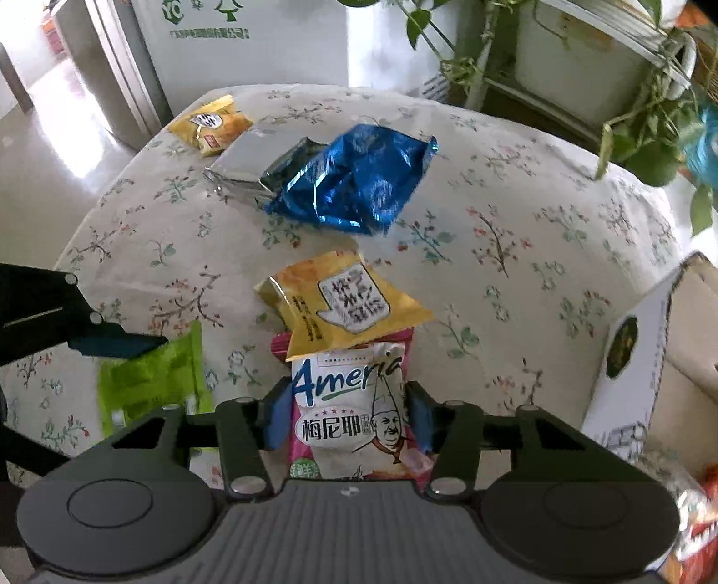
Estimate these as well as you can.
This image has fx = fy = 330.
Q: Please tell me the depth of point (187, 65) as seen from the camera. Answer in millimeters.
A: 415 mm.
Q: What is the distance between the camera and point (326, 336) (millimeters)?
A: 131 mm.
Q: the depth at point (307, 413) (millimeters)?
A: 123 mm.
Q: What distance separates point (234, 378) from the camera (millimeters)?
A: 160 mm.
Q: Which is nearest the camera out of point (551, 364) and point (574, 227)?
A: Point (551, 364).
